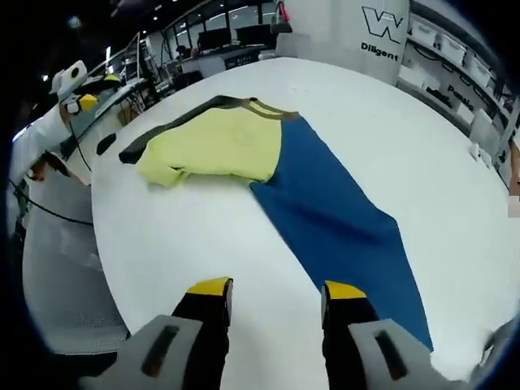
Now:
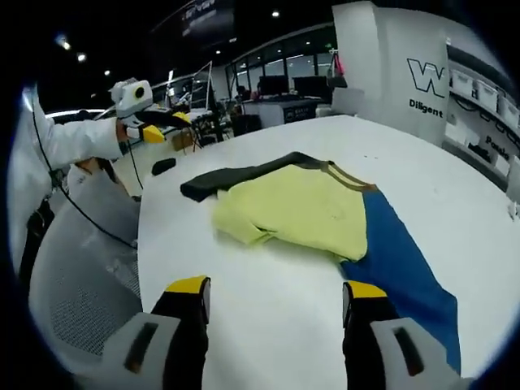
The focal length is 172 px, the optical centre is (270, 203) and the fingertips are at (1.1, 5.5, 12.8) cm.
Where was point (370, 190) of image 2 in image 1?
[290, 118]
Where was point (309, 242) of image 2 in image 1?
[216, 170]
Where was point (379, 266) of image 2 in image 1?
[293, 187]
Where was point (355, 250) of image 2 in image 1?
[263, 171]
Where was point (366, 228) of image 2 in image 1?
[279, 151]
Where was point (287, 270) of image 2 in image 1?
[205, 202]
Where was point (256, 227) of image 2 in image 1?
[171, 167]
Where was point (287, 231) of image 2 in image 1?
[195, 164]
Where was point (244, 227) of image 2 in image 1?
[162, 170]
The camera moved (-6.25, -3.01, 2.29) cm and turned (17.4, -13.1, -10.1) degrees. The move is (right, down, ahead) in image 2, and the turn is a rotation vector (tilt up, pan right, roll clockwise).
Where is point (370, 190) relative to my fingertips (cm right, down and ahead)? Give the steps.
Same point in image 1: (290, 118)
Lens distortion: too large to triangulate
Depth ≈ 29.2 cm
Right of the camera ≈ 19.3 cm
Down from the camera ≈ -2.5 cm
Offset = (right, down, depth) - fingertips = (19.3, -2.5, 29.2) - (1.1, 5.5, 12.8) = (18.2, -8.0, 16.4) cm
Would the fingertips close on that exact spot? no
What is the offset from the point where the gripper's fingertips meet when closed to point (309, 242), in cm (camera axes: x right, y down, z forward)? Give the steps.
Same point in image 1: (216, 170)
Lens distortion: too large to triangulate
Depth ≈ 19.4 cm
Right of the camera ≈ 4.7 cm
Down from the camera ≈ 4.6 cm
Offset = (right, down, depth) - fingertips = (4.7, 4.6, 19.4) - (1.1, 5.5, 12.8) = (3.6, -0.9, 6.6) cm
Would the fingertips close on that exact spot? no
